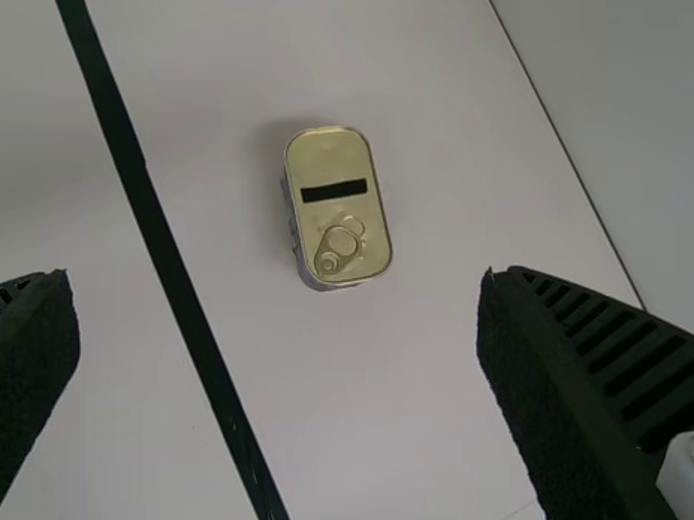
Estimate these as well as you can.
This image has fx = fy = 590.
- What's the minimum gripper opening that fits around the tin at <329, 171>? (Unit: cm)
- About 5.9 cm.
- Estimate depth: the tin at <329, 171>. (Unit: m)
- About 0.373 m.
